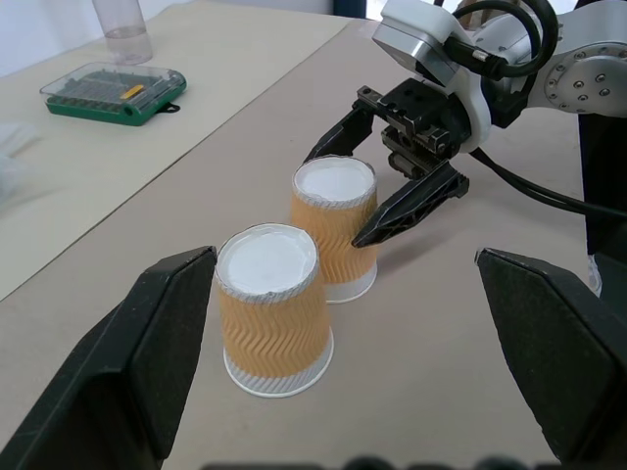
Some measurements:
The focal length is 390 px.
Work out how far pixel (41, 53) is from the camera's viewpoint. 60.2 centimeters
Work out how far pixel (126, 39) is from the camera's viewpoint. 57.7 centimeters
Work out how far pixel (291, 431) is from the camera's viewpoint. 20.7 centimeters
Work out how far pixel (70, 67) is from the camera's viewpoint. 58.9 centimeters
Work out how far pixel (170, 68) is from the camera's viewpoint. 58.1 centimeters
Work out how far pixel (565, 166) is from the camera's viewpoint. 37.3 centimeters
